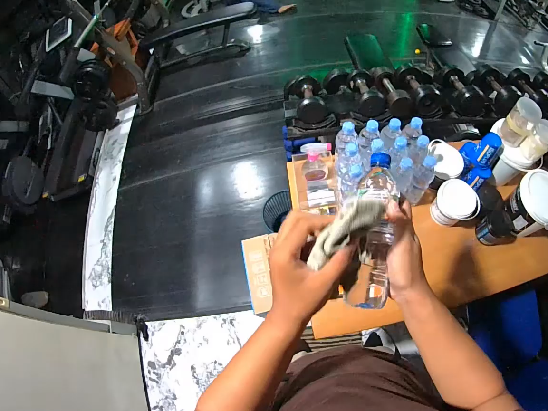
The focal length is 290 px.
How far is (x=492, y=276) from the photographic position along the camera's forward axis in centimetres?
71.5

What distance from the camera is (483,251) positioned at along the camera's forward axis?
75.9 cm

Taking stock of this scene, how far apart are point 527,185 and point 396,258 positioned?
0.700 m

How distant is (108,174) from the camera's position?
87.48 inches

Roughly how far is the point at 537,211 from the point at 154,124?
102.10 inches

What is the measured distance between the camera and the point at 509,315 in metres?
0.851

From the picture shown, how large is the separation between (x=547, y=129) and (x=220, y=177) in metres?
1.820

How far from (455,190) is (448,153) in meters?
0.135

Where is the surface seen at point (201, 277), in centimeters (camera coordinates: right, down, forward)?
(-45.9, 43.0, 172.6)

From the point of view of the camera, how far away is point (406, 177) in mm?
753

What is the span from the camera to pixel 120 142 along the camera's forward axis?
7.696 feet

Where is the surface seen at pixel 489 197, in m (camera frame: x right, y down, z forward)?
(0.844, -0.042, 0.927)

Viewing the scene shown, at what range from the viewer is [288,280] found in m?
0.319

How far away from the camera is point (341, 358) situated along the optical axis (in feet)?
1.538

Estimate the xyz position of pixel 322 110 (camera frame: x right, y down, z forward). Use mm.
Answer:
(160, -329, 965)

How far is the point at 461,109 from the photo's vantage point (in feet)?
3.069
